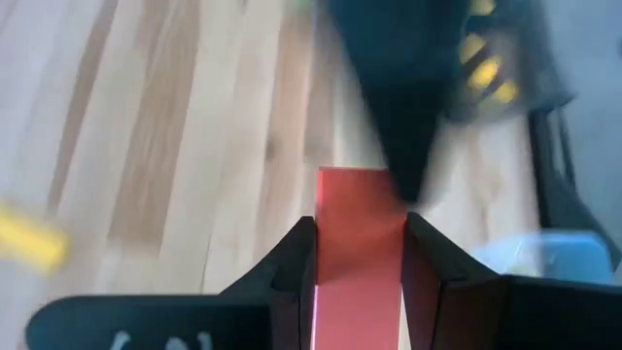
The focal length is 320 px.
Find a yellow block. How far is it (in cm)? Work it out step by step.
Pixel: (33, 242)
Endpoints: (21, 258), (37, 223)
Span in pixels = √((37 − 21)² + (258 − 223)²) = 38 px
Actual span ≈ 3.2 cm
Distance = focal length × actual span ÷ span in pixels = 320 × 3.2 ÷ 38 = 26.9 cm
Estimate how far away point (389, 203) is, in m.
0.097
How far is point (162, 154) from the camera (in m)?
0.319
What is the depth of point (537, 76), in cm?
49.7
